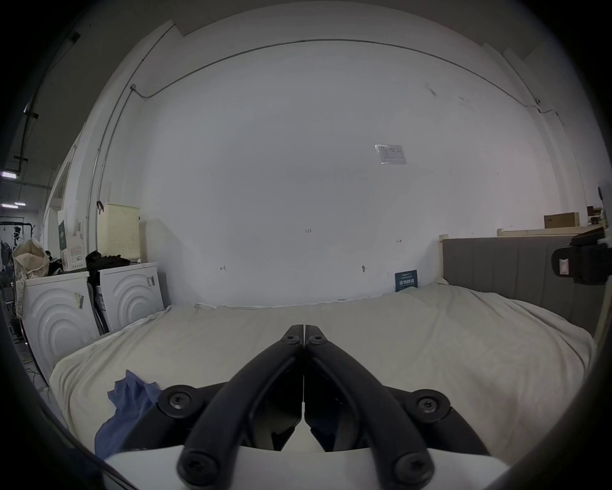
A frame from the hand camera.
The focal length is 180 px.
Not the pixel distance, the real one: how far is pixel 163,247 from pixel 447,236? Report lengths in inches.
90 inches
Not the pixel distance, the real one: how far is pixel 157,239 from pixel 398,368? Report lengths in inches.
74 inches
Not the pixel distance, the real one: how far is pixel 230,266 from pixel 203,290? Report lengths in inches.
13 inches
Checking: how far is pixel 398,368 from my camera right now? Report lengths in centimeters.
38 centimeters
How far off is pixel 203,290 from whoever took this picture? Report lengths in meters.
1.25 meters
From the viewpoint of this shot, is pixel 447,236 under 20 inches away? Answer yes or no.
no
